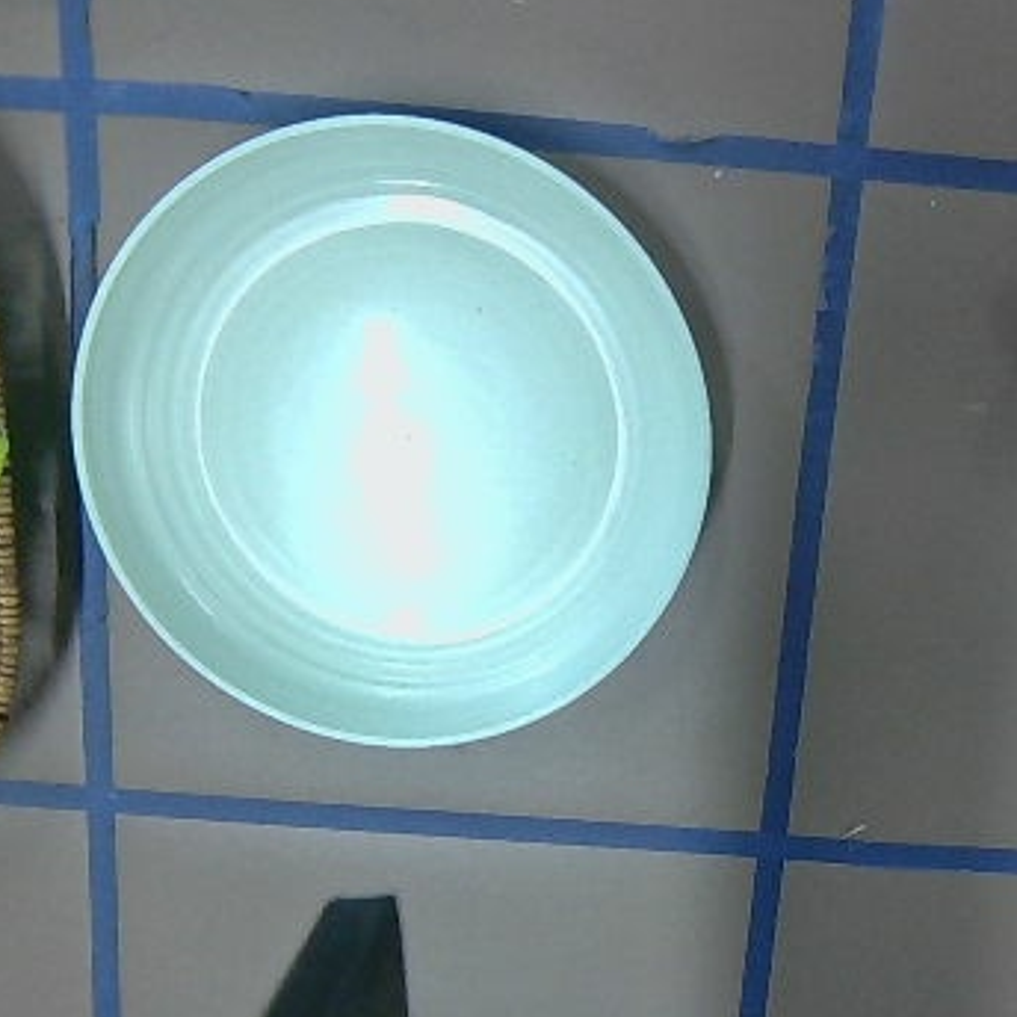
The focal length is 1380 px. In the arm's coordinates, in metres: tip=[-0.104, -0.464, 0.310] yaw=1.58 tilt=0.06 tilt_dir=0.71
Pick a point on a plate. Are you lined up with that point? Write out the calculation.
Plate: at (388, 397)
Where the gripper would land: (735, 468)
Offset right in the picture ≈ -0.111 m
Offset up in the picture ≈ 0.027 m
Picture right, in the arm's axes = (cos(yaw), sin(yaw)) = (cos(1.58), sin(1.58)) = (-0.009, 1.000)
Picture up, in the arm's axes = (-sin(yaw), cos(yaw)) = (-1.000, -0.009)
Move = offset right · picture right + offset up · picture up = -0.111 · (-0.009, 1.000) + 0.027 · (-1.000, -0.009) = (-0.026, -0.111) m
New position = tip + move = (-0.104, -0.464) + (-0.026, -0.111) = (-0.130, -0.575) m
Length of the move = √((-0.026)² + (-0.111)²) = 0.114 m
Lined up (within 0.02 m)? 0.114 ≥ 0.02, so no
